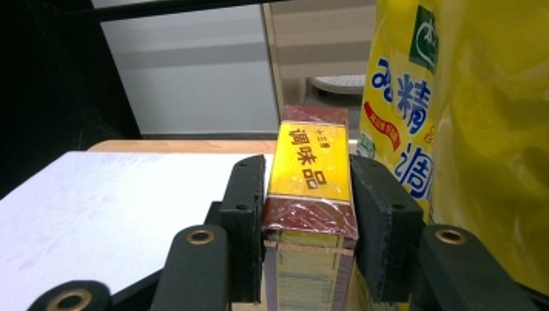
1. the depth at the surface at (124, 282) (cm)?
approximately 26.1 cm
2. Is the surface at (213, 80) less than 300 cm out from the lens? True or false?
true
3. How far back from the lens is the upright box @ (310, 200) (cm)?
approximately 8.8 cm
